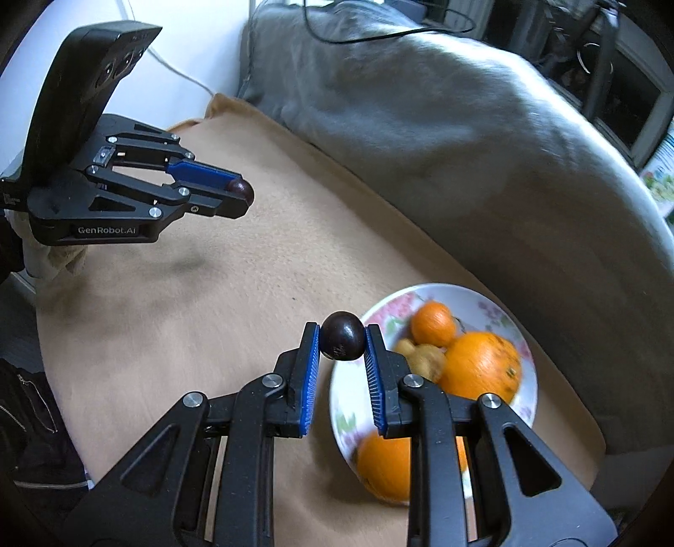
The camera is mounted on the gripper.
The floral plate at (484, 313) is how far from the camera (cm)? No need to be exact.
Around 20 centimetres

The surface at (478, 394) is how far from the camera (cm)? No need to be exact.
Around 13 centimetres

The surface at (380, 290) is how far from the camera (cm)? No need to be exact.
Around 23 centimetres

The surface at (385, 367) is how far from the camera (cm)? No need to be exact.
Around 9 centimetres

